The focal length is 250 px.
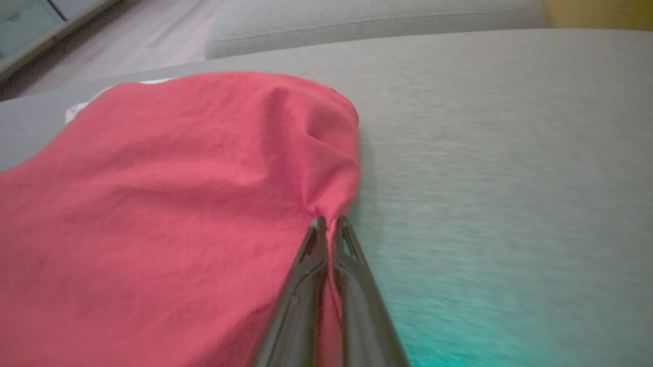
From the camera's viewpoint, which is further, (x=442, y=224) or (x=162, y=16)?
(x=162, y=16)

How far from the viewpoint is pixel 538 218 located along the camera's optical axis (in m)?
0.115

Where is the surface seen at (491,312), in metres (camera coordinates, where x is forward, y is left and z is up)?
(0.096, -0.064, -0.042)

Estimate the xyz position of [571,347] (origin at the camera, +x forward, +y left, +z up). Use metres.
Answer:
(0.086, -0.089, -0.052)

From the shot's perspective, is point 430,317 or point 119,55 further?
point 119,55

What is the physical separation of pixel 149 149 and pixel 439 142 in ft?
0.605

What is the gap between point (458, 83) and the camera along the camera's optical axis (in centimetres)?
18.7

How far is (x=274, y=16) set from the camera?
0.402 meters

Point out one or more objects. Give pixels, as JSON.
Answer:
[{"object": "red garment", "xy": [178, 179]}]

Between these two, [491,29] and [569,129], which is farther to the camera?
[491,29]

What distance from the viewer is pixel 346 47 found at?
25.3cm

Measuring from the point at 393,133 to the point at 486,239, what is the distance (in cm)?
8.2

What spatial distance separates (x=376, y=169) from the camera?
142 millimetres

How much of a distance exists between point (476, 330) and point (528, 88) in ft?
0.584

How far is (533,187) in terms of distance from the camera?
125 mm

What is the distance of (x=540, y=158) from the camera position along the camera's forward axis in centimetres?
13.5

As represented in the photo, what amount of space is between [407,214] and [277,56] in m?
0.228

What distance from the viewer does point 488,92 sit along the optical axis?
0.575ft
